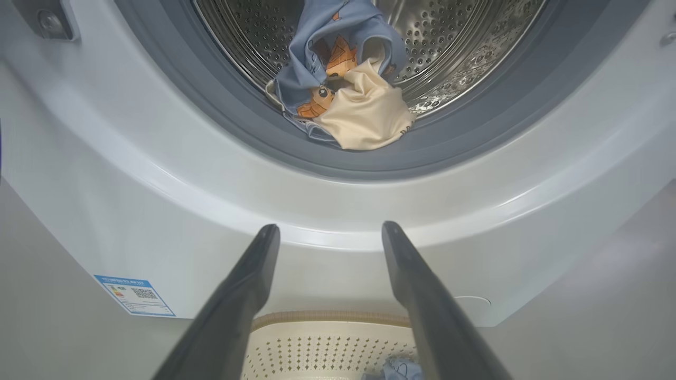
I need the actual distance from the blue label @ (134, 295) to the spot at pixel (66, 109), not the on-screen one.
25.7 centimetres.
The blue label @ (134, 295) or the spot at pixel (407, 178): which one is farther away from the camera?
The blue label @ (134, 295).
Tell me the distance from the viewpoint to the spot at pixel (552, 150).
21.6 centimetres.
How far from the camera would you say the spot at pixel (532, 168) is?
22.7 centimetres.
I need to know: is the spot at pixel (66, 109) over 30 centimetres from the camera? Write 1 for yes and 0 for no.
0
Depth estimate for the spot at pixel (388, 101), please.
22.7 centimetres.
